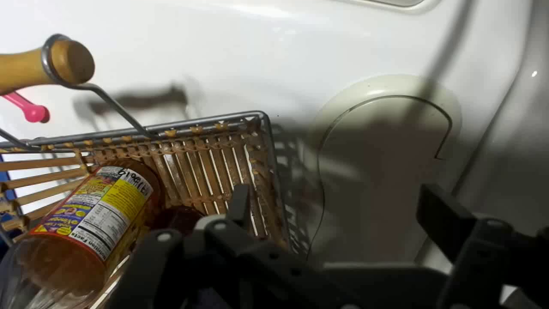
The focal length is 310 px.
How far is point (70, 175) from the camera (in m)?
0.326
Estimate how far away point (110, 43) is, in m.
0.288
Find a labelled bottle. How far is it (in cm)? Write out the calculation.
Pixel: (60, 263)
Edge pixels: (50, 211), (109, 275)
Span in the image = √((109 − 50)² + (275 − 211)²) = 87 px
True span ≈ 7.0 cm
Depth = focal length × true span / span in the image = 310 × 7.0 / 87 = 24.9 cm
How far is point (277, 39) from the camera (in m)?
0.275
